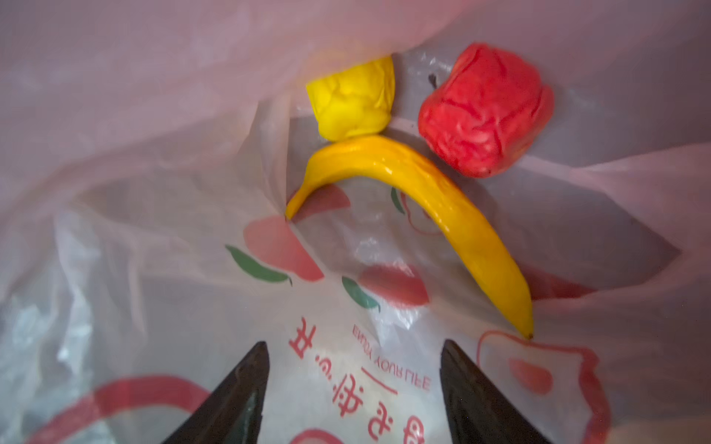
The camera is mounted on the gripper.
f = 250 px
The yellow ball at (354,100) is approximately 0.060 m in width.
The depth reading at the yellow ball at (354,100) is 0.172 m.
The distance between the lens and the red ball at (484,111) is 0.137 m.
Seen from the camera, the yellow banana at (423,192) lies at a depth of 0.167 m.
